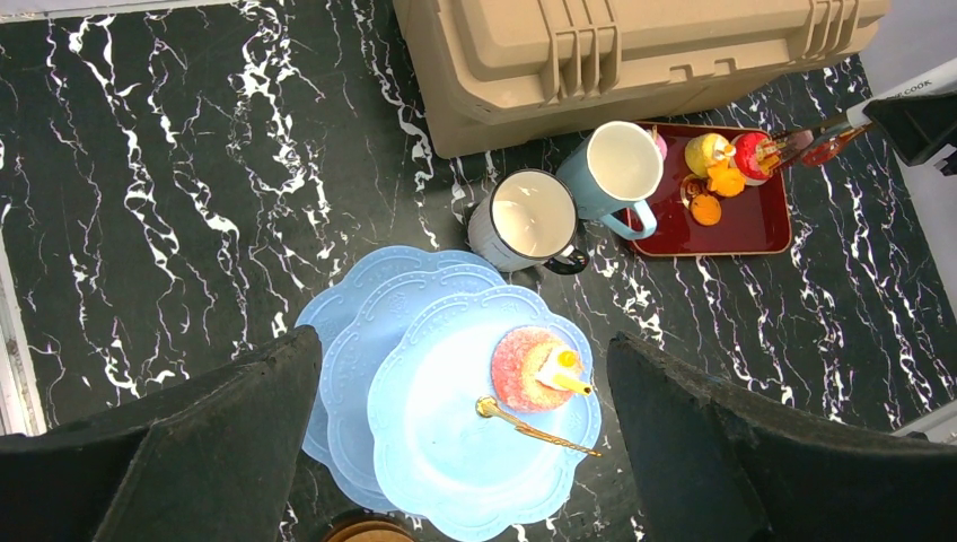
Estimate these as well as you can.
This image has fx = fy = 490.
In reality, the light-blue mug near (609, 174) is 10.5 cm wide.
Between the white mug near (523, 220) and the tray near (752, 230), the distance is 36.6 cm.
Between the tray near (752, 230) and the white mug near (523, 220), the one lying at greater depth is the tray.
